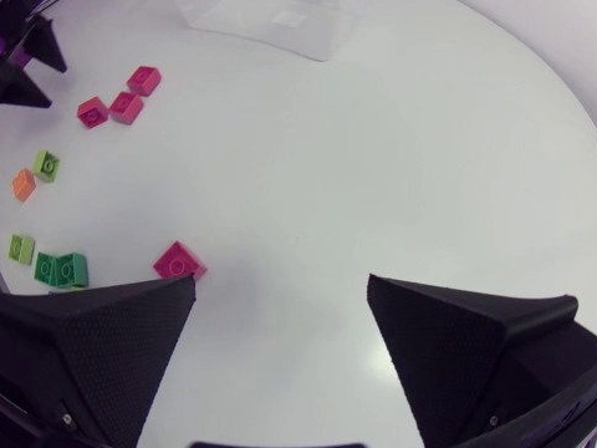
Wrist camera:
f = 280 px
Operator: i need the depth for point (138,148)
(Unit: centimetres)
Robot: 26.6 cm.
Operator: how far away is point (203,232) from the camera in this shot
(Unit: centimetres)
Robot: 24.3 cm.
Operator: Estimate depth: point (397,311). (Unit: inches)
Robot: 3.3 in.
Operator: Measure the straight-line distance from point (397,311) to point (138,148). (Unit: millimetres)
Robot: 296 mm.
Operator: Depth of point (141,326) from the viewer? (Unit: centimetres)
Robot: 6.4 cm.
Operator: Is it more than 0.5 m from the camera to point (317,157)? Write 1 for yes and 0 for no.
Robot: 0
